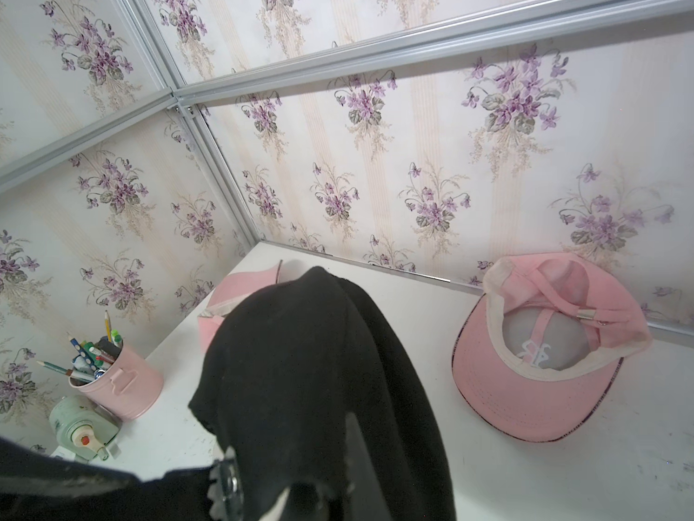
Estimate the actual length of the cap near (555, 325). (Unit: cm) 26.5 cm.
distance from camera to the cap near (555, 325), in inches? 17.9 in.
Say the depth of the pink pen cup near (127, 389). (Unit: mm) 541 mm.
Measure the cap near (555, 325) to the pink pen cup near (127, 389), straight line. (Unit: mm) 695 mm.
